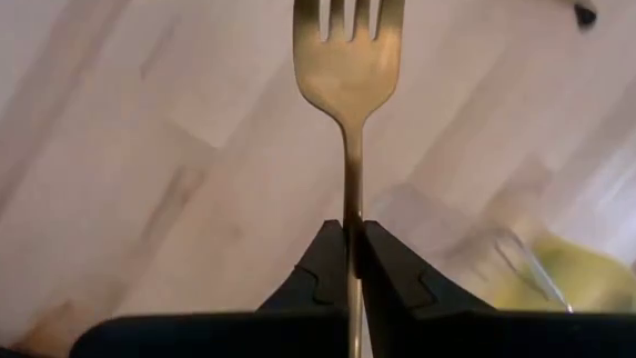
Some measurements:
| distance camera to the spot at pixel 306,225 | 294 mm |
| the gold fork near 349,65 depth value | 96 mm |
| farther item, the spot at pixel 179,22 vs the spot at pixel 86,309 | the spot at pixel 86,309 |
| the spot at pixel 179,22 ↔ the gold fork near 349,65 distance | 174 mm |
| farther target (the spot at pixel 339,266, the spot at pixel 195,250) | the spot at pixel 195,250 |
